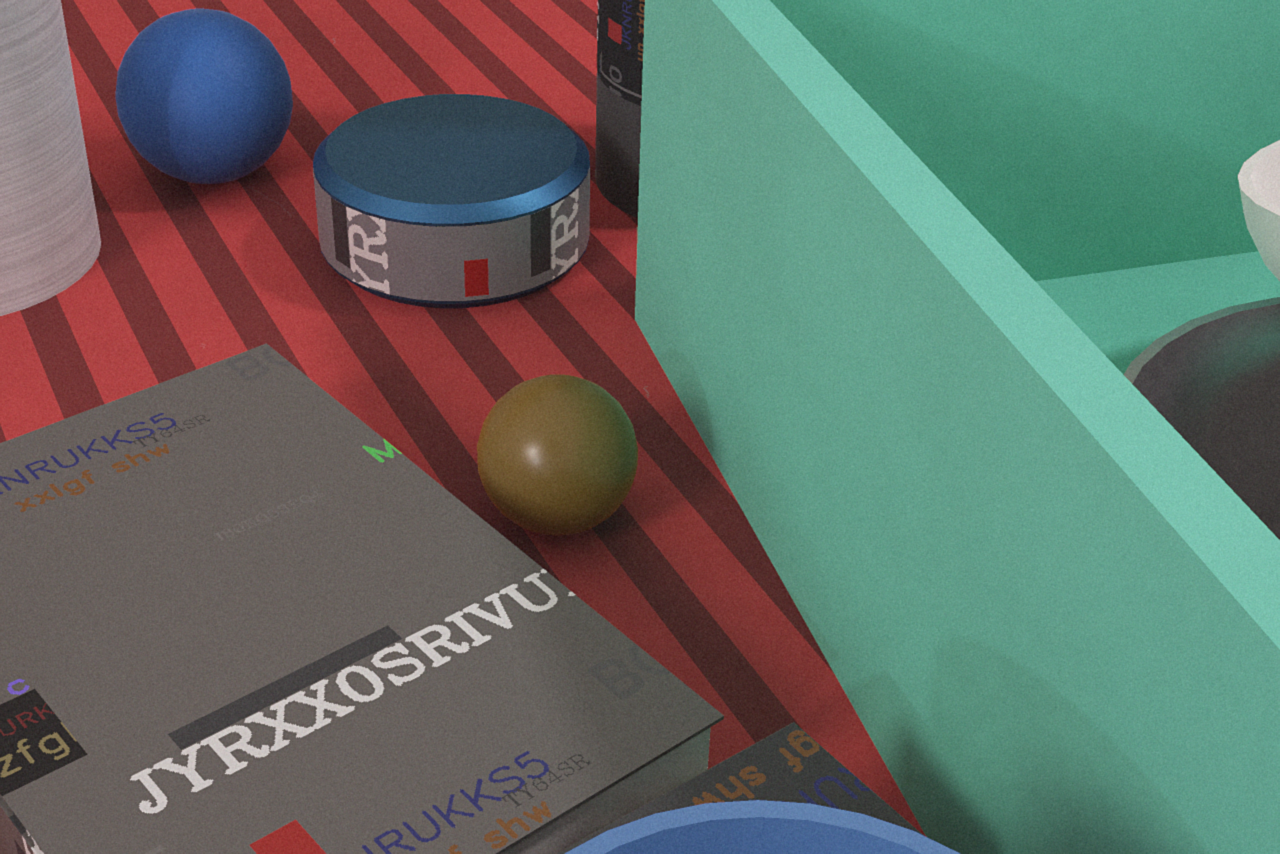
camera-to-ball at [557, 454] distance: 42 centimetres
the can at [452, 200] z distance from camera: 51 centimetres
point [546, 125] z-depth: 55 centimetres
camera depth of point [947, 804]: 35 centimetres
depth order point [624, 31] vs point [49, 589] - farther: point [624, 31]
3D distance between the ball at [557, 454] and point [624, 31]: 19 centimetres
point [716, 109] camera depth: 43 centimetres
